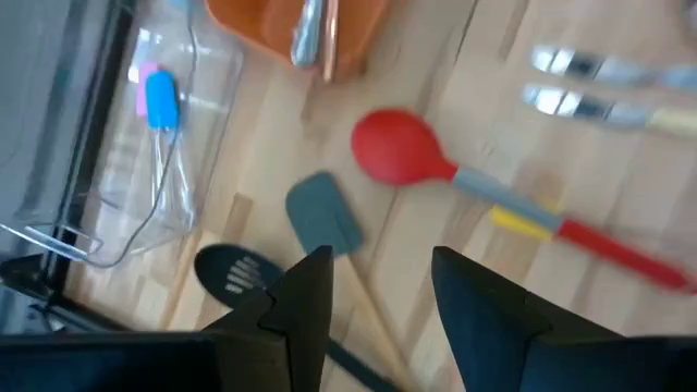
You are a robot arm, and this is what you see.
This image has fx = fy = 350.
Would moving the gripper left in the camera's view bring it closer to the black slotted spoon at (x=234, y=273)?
yes

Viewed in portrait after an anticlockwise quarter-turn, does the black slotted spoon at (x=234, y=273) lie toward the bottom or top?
bottom

